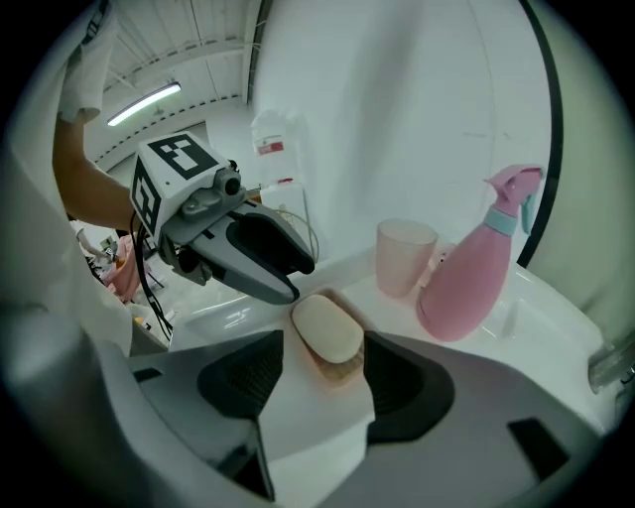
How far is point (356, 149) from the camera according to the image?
429 millimetres

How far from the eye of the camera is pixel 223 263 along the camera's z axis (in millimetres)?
98

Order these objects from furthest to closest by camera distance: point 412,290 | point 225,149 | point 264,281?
1. point 225,149
2. point 412,290
3. point 264,281

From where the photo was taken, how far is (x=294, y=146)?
2.877 feet

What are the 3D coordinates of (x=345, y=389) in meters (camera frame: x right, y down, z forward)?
(0.028, 0.135, 0.121)

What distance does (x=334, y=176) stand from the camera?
610mm

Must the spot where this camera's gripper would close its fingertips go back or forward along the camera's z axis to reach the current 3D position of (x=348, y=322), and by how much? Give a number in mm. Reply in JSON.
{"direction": "forward", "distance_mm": 63}

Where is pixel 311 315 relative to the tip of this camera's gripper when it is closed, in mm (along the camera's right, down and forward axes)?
(-2, 21, 75)

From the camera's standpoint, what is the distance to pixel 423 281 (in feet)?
0.670

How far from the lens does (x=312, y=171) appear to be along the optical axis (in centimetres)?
81.2

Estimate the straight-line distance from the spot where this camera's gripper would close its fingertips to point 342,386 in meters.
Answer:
0.088

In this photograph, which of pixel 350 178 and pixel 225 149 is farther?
pixel 225 149

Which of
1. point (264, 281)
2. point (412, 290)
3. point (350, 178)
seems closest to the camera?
point (264, 281)

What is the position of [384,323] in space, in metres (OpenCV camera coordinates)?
(0.086, 0.087, 0.175)

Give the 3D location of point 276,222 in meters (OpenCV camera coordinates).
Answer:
(-0.047, -0.038, 0.162)

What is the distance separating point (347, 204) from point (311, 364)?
0.578 meters

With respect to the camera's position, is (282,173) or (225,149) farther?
(225,149)

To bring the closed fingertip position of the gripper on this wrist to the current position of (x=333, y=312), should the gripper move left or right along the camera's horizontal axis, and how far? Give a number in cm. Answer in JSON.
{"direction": "right", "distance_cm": 2.7}

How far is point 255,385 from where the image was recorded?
6.3 centimetres

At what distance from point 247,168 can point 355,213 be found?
3.804 meters

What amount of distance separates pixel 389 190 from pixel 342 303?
0.344 meters

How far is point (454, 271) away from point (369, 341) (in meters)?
0.119

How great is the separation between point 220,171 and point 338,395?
9.71 inches

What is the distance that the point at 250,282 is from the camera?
0.102 meters

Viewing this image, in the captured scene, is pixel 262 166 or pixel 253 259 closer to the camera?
pixel 253 259

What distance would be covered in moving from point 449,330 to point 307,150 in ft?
3.237

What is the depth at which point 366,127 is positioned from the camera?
35.2cm
